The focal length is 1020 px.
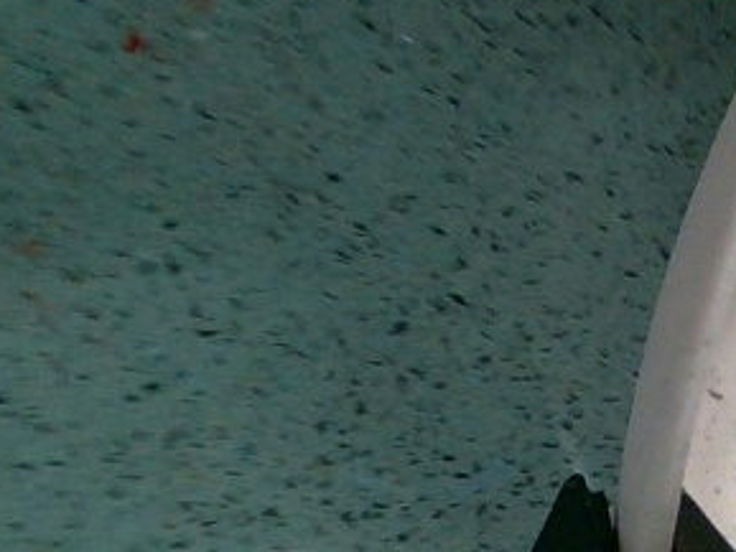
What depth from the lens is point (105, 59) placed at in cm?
17.4

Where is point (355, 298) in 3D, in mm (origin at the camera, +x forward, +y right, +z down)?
(175, -2, 4)

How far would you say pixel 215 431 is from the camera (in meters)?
0.182

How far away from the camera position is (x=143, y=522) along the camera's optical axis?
0.609 ft

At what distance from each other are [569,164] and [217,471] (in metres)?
0.081

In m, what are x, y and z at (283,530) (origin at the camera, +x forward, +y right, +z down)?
(0.183, -0.015, 0.045)

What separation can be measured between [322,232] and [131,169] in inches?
1.30

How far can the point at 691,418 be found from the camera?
79mm

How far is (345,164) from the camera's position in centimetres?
17.2

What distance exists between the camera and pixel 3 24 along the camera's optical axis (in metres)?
0.174

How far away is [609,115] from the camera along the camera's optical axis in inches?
6.52

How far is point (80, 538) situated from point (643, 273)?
0.109 metres

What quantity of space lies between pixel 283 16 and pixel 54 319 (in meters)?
0.064

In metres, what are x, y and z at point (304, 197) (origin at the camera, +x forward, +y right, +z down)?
(0.174, -0.010, -0.013)

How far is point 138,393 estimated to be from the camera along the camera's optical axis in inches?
7.16

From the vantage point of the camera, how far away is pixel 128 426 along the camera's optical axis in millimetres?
183

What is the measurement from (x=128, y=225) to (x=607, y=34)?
0.280ft

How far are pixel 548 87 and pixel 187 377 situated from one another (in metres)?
0.079
